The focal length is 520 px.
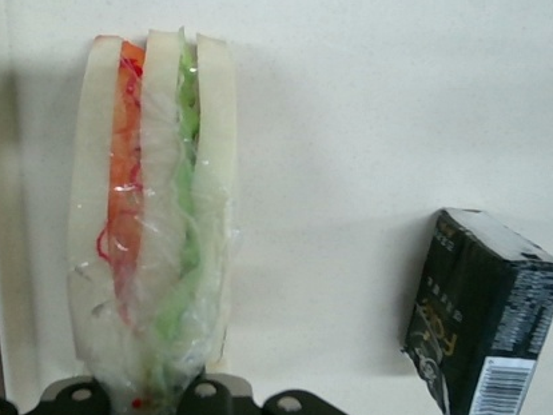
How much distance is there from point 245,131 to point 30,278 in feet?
0.369

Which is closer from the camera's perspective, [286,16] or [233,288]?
[286,16]

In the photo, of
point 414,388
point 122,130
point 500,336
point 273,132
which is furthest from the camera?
point 414,388

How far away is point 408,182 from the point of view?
228mm

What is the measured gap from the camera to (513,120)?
0.742 ft

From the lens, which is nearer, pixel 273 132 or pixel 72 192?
pixel 72 192

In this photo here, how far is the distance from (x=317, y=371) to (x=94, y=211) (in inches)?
6.21

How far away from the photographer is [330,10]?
200 millimetres

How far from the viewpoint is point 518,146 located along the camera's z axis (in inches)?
9.06

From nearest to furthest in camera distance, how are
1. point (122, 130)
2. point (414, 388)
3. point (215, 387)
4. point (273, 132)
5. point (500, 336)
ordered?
1. point (215, 387)
2. point (122, 130)
3. point (500, 336)
4. point (273, 132)
5. point (414, 388)

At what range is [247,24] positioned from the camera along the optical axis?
0.645ft

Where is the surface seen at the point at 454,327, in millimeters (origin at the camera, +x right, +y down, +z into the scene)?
(65, 44, 201)

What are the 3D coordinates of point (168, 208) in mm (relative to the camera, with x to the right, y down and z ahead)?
(-28, 0, 132)

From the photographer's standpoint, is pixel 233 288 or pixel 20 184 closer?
pixel 20 184

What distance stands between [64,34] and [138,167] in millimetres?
87

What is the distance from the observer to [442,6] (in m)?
0.206

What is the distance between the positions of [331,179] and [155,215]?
0.106 metres

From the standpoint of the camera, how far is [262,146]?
0.213 m

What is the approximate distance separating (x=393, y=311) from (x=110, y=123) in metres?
0.162

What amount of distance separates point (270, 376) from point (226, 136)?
0.481 feet

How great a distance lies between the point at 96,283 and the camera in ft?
0.417

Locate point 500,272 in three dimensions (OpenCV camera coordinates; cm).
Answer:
(7.3, 2.1, 18.0)

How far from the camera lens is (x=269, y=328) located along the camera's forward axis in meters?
0.241
